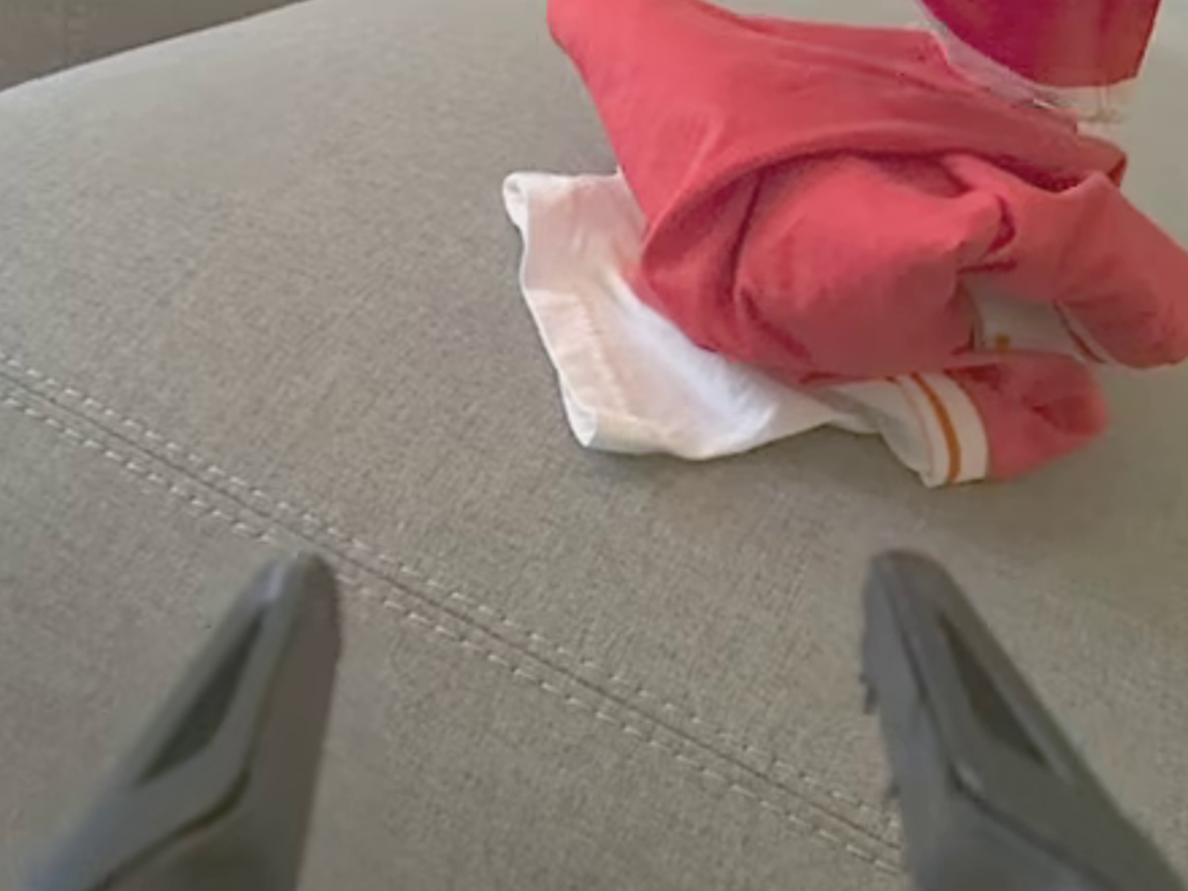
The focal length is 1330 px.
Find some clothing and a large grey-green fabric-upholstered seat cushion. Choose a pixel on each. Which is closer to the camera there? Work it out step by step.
Clothing: pixel (867, 196), depth: about 29.4 cm
Large grey-green fabric-upholstered seat cushion: pixel (120, 345), depth: about 33.1 cm
Comparison: 29.4 < 33.1
Closer: clothing
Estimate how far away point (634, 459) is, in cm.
31.9
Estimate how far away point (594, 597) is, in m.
0.297
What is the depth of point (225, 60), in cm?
44.5
